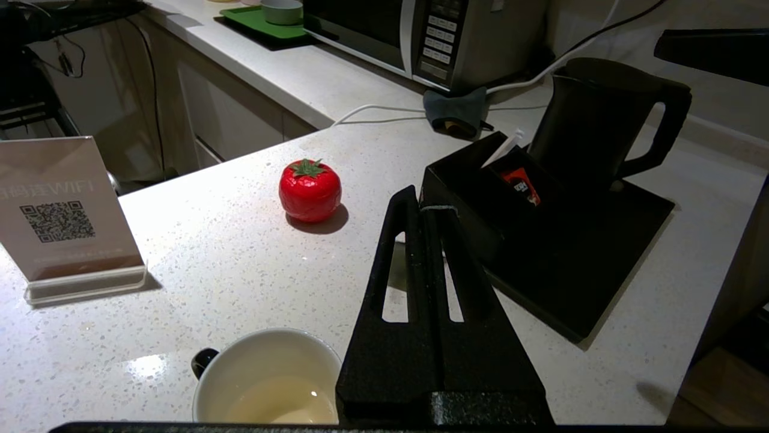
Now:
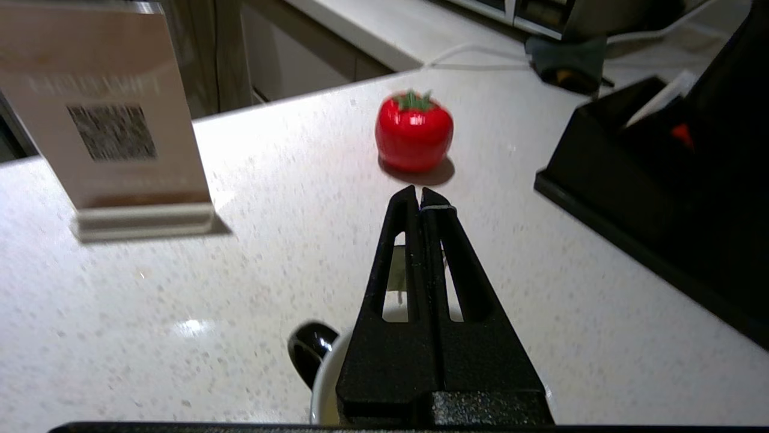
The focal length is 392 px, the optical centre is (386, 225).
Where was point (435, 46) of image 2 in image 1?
[344, 106]
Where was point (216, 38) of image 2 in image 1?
[157, 90]
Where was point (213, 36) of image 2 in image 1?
[154, 88]
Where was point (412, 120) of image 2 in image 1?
[305, 183]
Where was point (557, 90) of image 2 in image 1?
[445, 137]
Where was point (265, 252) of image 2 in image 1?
[188, 300]
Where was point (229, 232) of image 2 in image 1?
[159, 286]
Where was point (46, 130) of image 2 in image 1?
[2, 225]
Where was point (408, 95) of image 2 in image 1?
[302, 162]
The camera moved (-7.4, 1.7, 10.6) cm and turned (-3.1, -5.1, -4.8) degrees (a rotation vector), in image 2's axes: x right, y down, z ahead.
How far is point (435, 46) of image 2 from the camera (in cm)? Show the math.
Same point in image 1: (344, 106)
Lens distortion: small
Corrected for the turn = (344, 106) rotated by (3.1, 5.1, 4.8) degrees = (390, 81)
Shift in x = 390 − 435 = -45 px
Pixels from centre = 390 − 386 = 4 px
Depth = (focal length × move right − pixels from centre × move ahead) ÷ shift = (392 × (-7.4) − 4 × 10.6) ÷ (-45) = (-2900.8 − 42.4) ÷ (-45) = -2943.2 ÷ (-45) = 65.4 cm
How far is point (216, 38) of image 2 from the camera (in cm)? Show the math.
Same point in image 1: (157, 90)
Lens distortion: small
Corrected for the turn = (157, 90) rotated by (3.1, 5.1, 4.8) degrees = (210, 56)
Shift in y = 56 − 38 = 18 px
Pixels from centre = 56 − 225 = -169 px
Depth = (focal length × move down − pixels from centre × move ahead) ÷ shift = (392 × 1.7 − (-169) × 10.6) ÷ 18 = (666.4 − (-1791.4)) ÷ 18 = 2457.8 ÷ 18 = 136.5 cm
